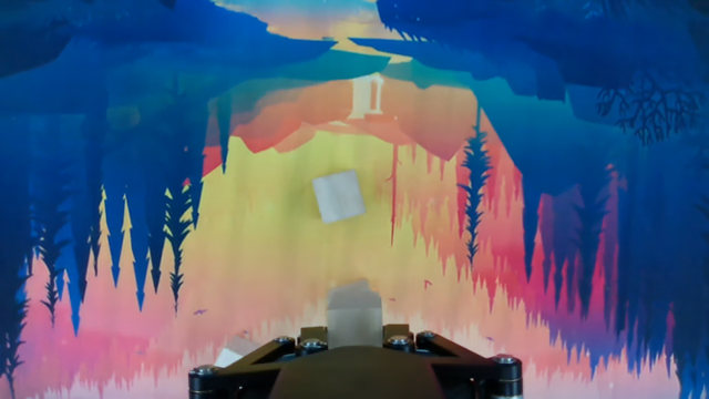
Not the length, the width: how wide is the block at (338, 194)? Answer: Around 2.8 cm.
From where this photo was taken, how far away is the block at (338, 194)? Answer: Around 32.7 cm.
